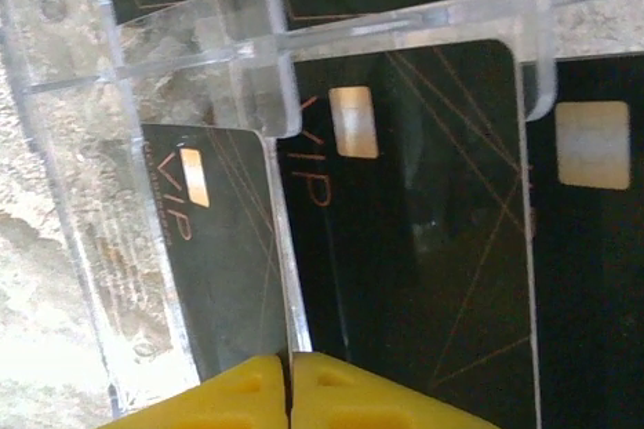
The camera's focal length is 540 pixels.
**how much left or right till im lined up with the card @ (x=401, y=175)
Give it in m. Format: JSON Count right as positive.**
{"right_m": 0.018}

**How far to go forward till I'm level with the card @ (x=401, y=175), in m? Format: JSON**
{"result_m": 0.009}

